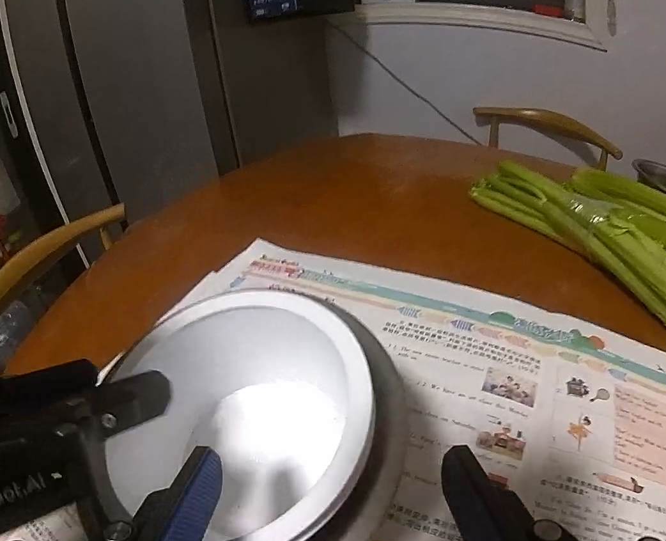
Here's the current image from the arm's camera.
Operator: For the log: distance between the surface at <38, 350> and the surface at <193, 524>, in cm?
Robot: about 32 centimeters
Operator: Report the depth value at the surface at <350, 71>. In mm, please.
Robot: about 1271 millimeters
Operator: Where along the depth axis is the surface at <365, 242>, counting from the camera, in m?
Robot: about 0.37 meters
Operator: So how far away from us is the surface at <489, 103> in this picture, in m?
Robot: about 1.15 meters
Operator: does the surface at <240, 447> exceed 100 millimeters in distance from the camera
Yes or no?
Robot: yes
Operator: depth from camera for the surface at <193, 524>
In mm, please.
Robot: about 79 millimeters
